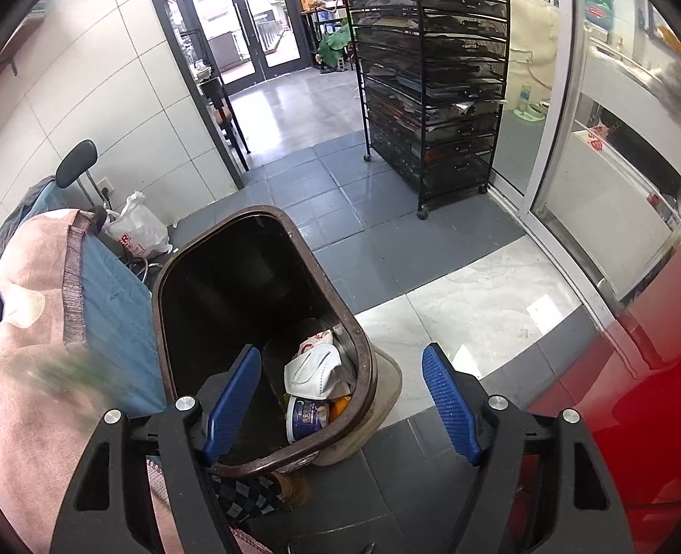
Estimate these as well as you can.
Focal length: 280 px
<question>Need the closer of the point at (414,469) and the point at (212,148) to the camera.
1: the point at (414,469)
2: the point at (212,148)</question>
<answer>1</answer>
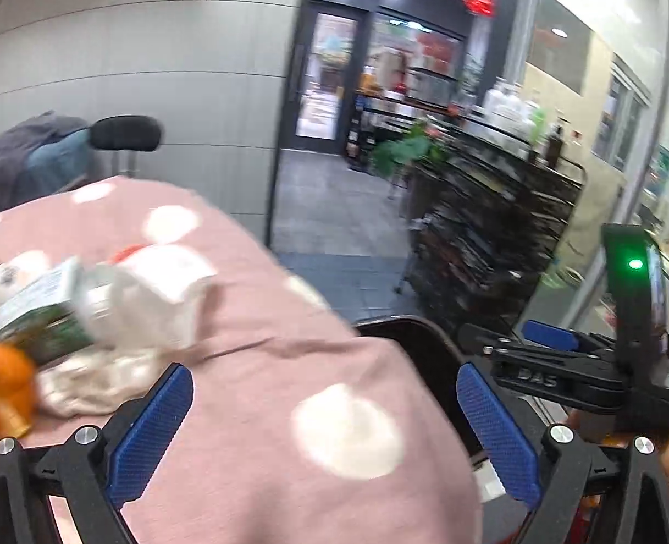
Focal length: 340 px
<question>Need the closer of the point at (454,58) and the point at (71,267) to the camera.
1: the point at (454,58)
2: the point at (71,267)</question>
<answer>2</answer>
